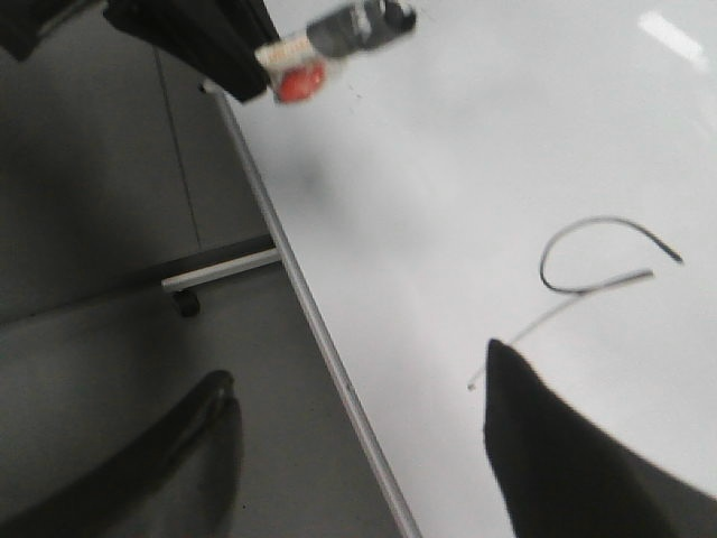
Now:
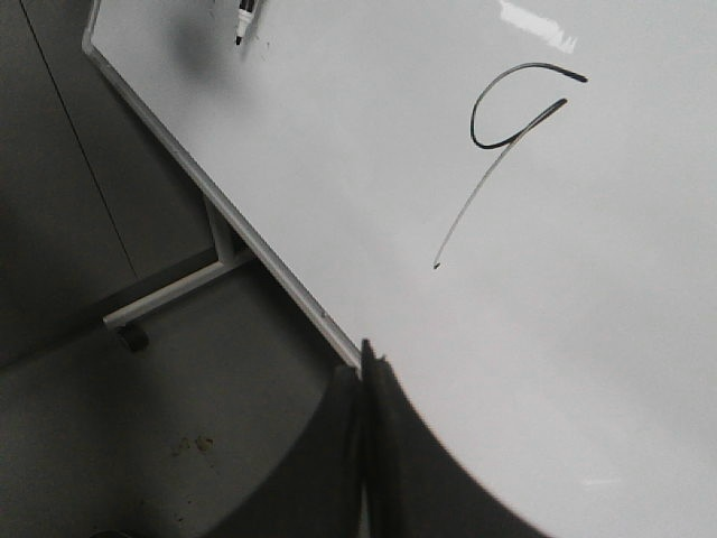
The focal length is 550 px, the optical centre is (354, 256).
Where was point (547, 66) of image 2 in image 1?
[640, 229]
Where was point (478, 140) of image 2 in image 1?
[547, 279]
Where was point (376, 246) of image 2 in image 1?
[417, 342]
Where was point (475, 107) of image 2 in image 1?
[550, 244]
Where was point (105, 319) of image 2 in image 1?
[164, 282]
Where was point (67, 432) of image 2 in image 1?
[109, 380]
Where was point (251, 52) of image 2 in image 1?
[339, 97]
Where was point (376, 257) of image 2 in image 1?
[415, 353]
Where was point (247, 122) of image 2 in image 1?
[320, 166]
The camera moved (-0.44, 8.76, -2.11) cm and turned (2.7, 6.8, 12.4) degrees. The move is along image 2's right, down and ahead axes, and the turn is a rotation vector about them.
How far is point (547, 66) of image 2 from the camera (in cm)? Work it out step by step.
Same point in image 1: (640, 229)
Lens distortion: small
Corrected for the turn = (640, 229) rotated by (-2.7, -6.8, -12.4) degrees = (552, 205)
Parallax in y = 205 - 66 = 139 px
Pixels from centre = 205 - 256 = -51 px
Depth = (focal length * move down - pixels from centre * move ahead) / parallax = (550 * 8.76 - (-51) * (-2.11)) / 139 = (4818 - 107.61) / 139 = 4710.39 / 139 = 33.9 cm
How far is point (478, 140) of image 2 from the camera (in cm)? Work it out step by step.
Same point in image 1: (547, 279)
Lens distortion: small
Corrected for the turn = (547, 279) rotated by (-2.7, -6.8, -12.4) degrees = (480, 270)
Parallax in y = 270 - 140 = 130 px
Pixels from centre = 270 - 256 = 14 px
Depth = (focal length * move down - pixels from centre * move ahead) / parallax = (550 * 8.76 - 14 * (-2.11)) / 130 = (4818 - (-29.54)) / 130 = 4847.54 / 130 = 37.3 cm
